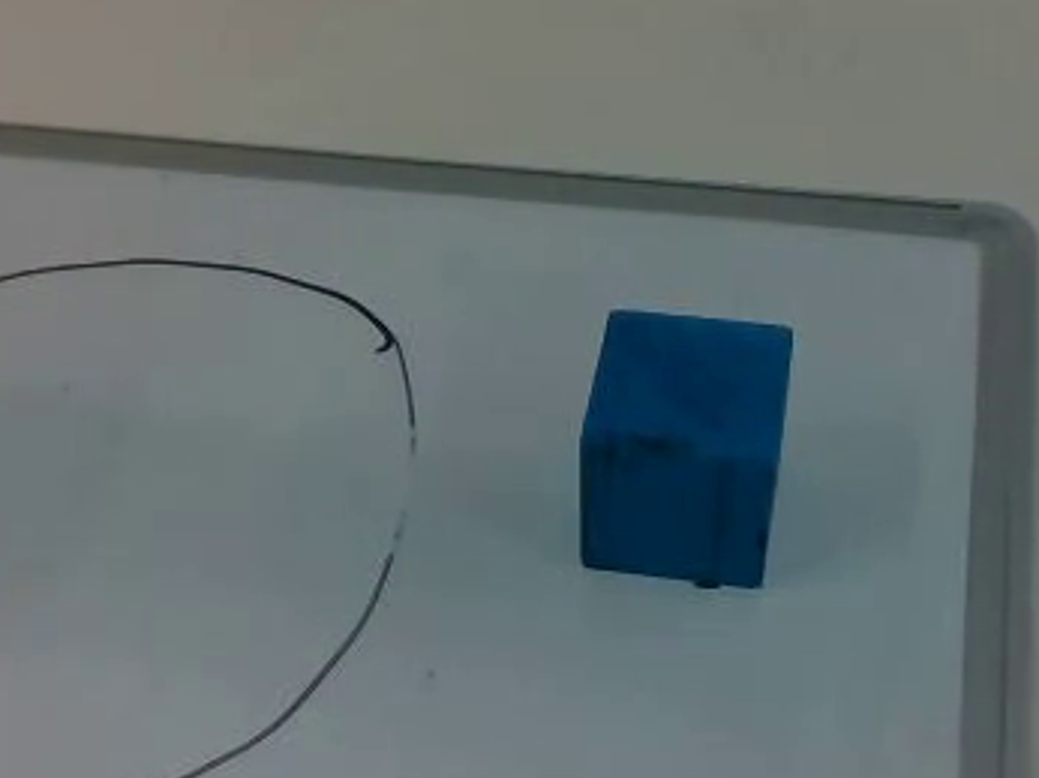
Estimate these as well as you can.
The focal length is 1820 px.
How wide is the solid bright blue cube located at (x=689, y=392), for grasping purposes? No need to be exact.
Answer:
5 centimeters
